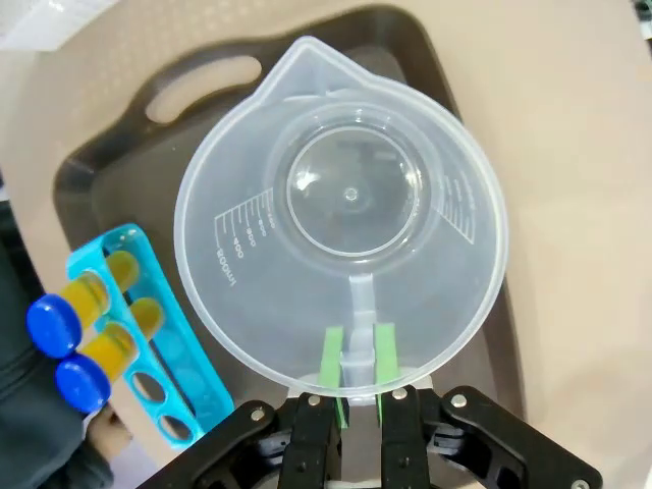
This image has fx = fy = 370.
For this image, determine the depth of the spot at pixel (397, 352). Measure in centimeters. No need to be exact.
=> 12
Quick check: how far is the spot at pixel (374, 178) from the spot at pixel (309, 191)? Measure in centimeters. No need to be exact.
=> 4
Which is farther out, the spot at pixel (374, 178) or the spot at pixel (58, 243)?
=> spot at pixel (58, 243)
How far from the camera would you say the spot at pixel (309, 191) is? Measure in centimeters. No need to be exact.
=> 20
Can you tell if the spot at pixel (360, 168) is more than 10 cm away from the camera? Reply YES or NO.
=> YES
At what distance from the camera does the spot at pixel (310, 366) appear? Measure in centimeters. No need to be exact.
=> 12
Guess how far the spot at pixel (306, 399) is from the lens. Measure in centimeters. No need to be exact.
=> 11
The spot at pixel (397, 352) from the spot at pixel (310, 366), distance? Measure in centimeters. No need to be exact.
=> 3
